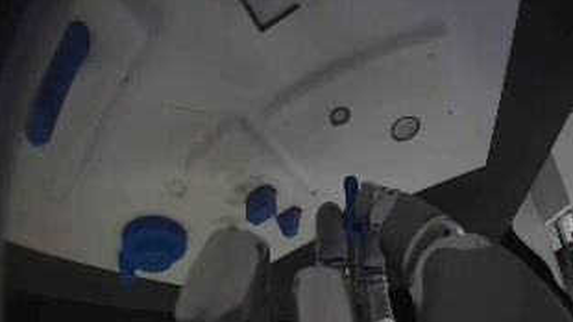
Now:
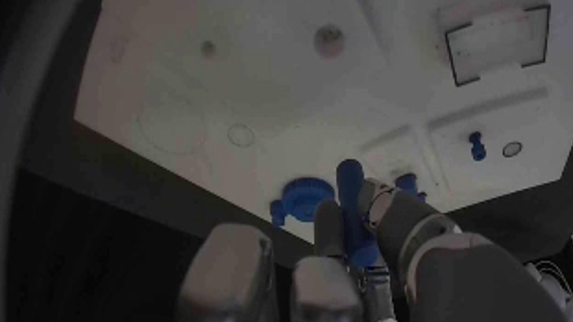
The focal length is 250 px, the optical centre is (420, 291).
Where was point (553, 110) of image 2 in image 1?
[459, 60]
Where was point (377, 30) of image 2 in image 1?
out of view
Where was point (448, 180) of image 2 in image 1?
[324, 185]
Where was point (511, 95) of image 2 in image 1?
[382, 40]
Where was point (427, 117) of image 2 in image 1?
[258, 100]
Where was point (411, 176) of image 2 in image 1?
[266, 189]
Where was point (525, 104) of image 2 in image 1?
[409, 52]
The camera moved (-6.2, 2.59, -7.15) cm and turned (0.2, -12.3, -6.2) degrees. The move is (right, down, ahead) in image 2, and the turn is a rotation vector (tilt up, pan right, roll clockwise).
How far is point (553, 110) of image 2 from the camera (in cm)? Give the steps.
Same point in image 1: (459, 60)
Lens distortion: too large to triangulate
Estimated depth ≈ 19.5 cm
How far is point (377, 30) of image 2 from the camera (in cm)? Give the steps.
Same point in image 1: out of view, so can't triangulate
Estimated depth ≈ 12.0 cm
